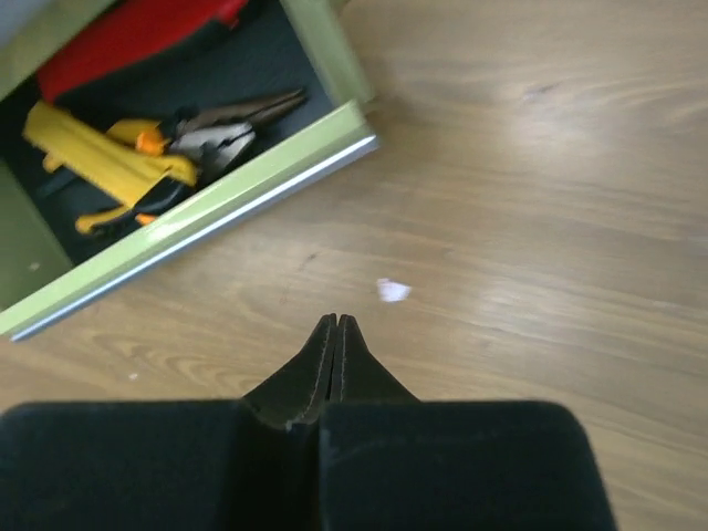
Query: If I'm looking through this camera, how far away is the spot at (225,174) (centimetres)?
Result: Maybe 22.4 centimetres.
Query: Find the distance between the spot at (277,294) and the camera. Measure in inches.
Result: Roughly 11.1 inches.
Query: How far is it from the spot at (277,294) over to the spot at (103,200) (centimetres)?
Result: Around 12.3 centimetres, point to point.
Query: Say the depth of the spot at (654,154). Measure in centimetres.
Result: It's 20.7 centimetres away.
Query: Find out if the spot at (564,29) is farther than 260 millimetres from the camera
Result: No
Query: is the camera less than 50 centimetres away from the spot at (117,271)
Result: Yes
